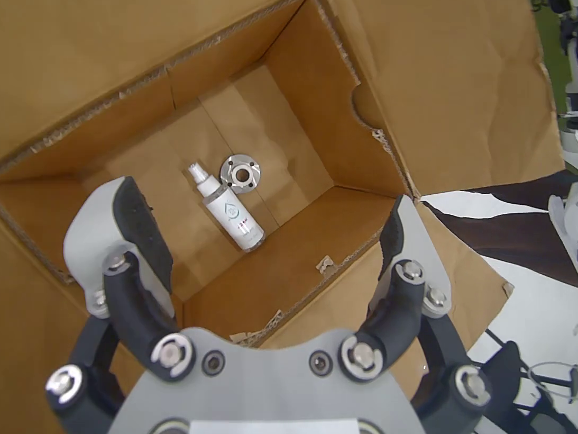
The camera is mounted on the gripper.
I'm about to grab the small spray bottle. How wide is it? about 38 mm
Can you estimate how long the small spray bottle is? about 139 mm
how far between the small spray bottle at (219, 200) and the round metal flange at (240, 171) about 55 mm
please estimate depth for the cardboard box about 152 mm
